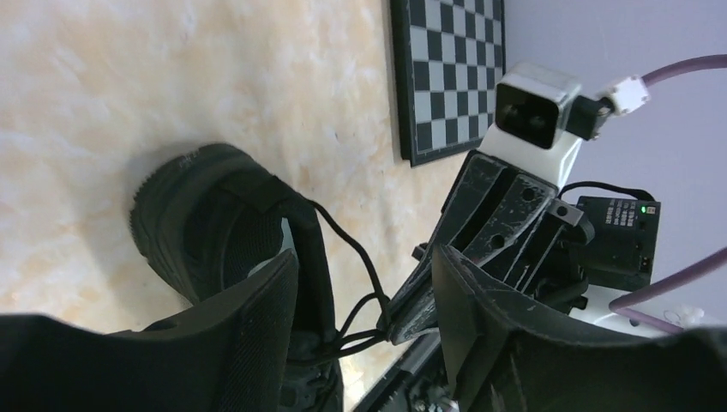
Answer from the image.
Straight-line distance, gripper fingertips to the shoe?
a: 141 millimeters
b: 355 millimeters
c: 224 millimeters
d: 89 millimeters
d: 89 millimeters
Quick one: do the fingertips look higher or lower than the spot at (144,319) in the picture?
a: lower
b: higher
b: higher
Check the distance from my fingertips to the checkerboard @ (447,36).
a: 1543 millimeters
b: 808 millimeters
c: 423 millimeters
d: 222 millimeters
c: 423 millimeters
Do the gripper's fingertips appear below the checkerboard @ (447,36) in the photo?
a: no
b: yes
b: yes
